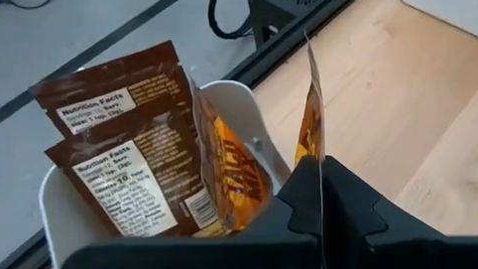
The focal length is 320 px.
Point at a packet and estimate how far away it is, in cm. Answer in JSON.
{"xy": [91, 95], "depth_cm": 17.8}
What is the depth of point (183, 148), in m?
0.203
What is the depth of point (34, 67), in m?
1.395
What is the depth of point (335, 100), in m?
0.298
